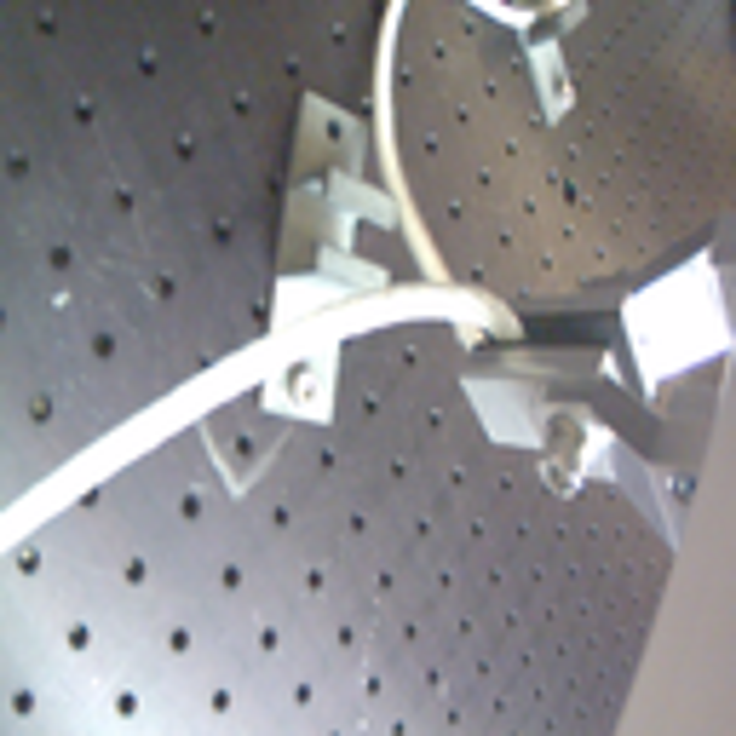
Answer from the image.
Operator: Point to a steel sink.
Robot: steel sink not found
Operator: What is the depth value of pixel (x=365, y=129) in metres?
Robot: 0.228
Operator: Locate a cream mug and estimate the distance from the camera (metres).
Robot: not in the image
